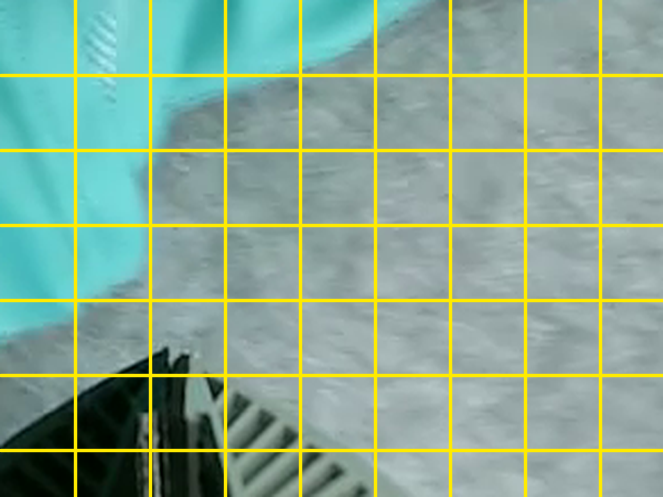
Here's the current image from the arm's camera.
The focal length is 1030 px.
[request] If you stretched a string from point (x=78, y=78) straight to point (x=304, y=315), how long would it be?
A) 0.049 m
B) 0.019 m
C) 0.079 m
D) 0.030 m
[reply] C
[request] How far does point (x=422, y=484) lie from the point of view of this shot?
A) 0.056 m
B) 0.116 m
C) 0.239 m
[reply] C
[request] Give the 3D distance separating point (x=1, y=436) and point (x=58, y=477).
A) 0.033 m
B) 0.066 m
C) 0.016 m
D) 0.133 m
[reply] D
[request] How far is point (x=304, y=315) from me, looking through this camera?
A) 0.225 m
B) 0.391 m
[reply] A
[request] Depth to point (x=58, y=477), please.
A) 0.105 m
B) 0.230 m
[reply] A
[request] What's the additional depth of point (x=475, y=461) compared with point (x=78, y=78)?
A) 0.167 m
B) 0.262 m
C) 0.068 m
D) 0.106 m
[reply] C
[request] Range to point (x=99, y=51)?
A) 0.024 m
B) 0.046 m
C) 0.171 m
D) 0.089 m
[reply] C
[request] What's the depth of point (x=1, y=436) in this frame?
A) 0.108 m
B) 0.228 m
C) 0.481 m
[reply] B
